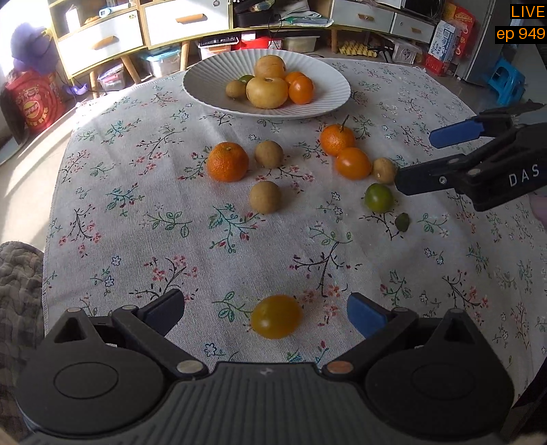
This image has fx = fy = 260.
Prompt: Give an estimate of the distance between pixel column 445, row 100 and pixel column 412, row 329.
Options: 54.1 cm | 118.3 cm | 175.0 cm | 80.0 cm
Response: 54.1 cm

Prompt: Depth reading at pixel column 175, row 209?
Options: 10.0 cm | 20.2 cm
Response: 20.2 cm

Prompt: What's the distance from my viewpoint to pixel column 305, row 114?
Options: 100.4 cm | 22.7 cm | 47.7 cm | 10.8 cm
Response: 22.7 cm

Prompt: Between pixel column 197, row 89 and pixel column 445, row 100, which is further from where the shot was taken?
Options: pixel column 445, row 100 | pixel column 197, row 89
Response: pixel column 445, row 100

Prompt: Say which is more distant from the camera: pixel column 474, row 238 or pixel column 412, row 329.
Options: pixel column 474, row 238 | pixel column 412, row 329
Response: pixel column 474, row 238

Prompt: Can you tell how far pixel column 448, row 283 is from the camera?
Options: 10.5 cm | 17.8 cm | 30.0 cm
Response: 17.8 cm

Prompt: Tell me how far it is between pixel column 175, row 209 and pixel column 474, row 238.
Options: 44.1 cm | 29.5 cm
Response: 29.5 cm

